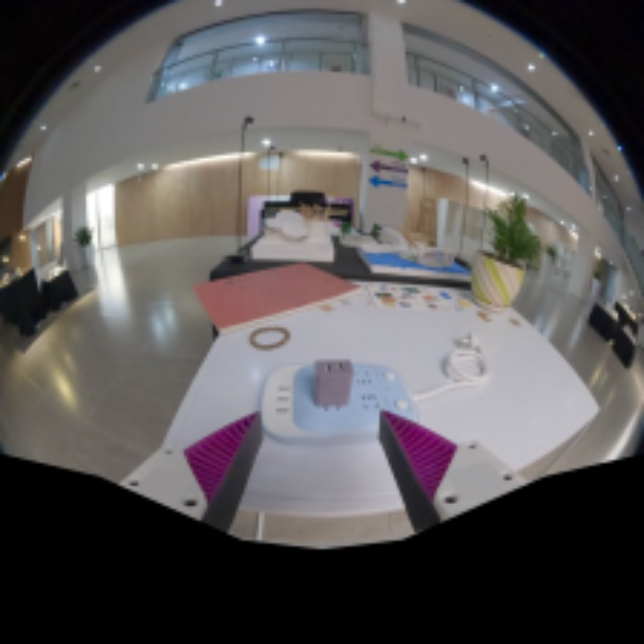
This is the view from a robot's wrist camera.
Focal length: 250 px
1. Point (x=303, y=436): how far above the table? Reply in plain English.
Its height is 0.8 inches.
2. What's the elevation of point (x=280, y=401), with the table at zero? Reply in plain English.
It's 1.0 inches up.
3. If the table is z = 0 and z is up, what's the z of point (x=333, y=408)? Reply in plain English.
Its height is 1.4 inches.
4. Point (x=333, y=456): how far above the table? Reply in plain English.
Its height is 0.0 inches.
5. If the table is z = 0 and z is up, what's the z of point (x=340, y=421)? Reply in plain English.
Its height is 1.2 inches.
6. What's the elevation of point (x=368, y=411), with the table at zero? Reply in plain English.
It's 1.3 inches up.
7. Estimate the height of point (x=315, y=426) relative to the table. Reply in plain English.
It's 1.1 inches up.
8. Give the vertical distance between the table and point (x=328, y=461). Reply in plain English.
It's 0.0 inches up.
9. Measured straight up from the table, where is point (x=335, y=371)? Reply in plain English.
It's 3.2 inches up.
